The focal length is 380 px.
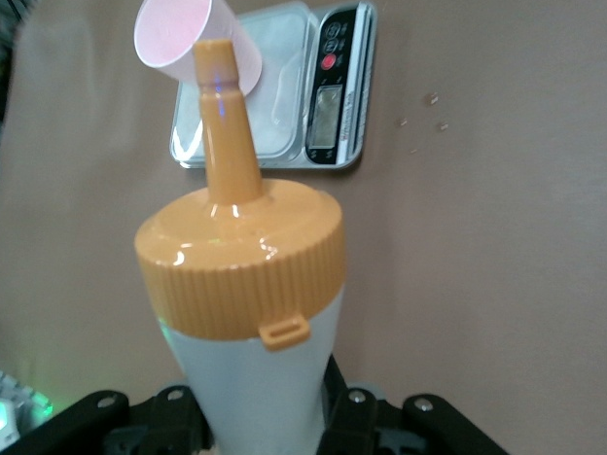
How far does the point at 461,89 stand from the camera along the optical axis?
29.3cm

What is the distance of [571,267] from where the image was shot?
0.803ft

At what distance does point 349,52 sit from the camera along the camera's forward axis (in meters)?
0.316

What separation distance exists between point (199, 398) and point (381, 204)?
0.239 meters

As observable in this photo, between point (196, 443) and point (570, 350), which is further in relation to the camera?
point (570, 350)

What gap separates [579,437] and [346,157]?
242 millimetres

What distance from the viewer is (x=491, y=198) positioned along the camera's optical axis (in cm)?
27.3

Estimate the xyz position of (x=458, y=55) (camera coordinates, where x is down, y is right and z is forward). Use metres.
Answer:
(-0.137, 0.124, 0.298)

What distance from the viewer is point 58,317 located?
488mm

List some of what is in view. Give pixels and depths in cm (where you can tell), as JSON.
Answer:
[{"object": "pink cup", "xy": [189, 42]}, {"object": "sauce bottle", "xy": [247, 314], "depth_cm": 7.5}]

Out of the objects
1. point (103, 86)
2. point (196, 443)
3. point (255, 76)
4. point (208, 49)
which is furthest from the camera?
point (103, 86)

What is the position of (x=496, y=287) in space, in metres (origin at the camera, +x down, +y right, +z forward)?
(0.042, 0.136, 0.263)

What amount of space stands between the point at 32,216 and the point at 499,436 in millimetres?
630

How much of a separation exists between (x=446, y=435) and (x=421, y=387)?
0.647ft

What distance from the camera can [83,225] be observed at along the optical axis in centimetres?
49.1

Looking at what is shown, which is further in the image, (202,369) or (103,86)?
(103,86)

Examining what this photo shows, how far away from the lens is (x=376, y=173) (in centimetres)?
31.4

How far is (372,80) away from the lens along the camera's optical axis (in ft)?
1.079
